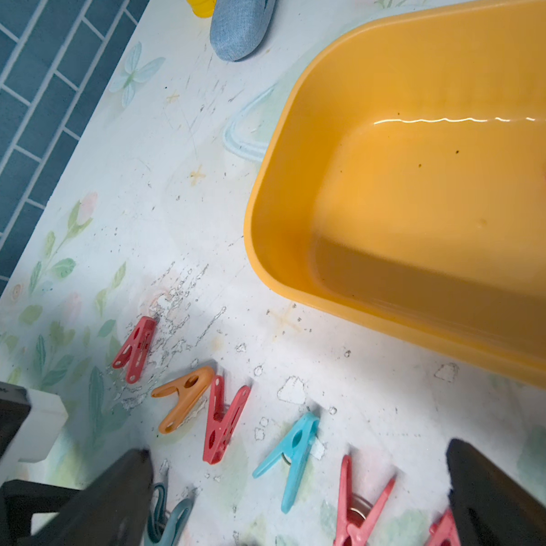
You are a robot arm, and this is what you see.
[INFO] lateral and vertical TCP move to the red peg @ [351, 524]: 33mm to the right and 100mm down.
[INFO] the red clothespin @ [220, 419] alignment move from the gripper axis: 53mm to the left and 100mm down.
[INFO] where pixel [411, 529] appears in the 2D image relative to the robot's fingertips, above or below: Below.
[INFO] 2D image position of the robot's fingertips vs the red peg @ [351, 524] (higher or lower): Higher.
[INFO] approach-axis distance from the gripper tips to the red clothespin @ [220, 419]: 100mm.
